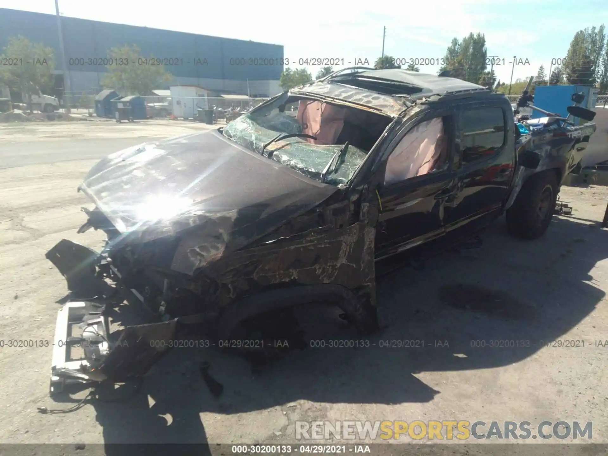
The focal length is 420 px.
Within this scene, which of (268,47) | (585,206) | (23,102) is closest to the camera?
(585,206)

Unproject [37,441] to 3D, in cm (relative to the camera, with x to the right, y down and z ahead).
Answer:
(-143, 115, 225)

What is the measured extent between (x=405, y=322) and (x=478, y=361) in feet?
2.18

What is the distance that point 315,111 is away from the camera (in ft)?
13.3

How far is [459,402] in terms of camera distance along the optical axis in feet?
8.96

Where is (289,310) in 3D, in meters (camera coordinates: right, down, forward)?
(-0.11, 0.59, 3.00)

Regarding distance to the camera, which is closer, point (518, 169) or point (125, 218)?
point (125, 218)

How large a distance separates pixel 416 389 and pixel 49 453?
2.18m

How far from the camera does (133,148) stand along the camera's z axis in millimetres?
4234

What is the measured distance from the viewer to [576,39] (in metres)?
26.5

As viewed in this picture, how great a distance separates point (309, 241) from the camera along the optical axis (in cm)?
267

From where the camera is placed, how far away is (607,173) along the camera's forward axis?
19.6 ft

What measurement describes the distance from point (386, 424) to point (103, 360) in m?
1.65

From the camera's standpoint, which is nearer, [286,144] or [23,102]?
[286,144]

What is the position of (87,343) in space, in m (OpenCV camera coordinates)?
(-1.40, 0.75, 2.72)

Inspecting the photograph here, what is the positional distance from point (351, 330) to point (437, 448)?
1.18 metres

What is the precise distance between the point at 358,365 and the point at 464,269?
7.50 feet

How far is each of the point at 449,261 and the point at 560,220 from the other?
2.81 meters

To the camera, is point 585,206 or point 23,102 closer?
point 585,206

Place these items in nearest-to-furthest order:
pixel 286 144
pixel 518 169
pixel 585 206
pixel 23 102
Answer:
pixel 286 144 → pixel 518 169 → pixel 585 206 → pixel 23 102

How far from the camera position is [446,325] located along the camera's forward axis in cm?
363

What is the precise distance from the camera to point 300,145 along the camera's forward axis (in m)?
3.53

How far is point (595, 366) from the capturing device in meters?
3.15
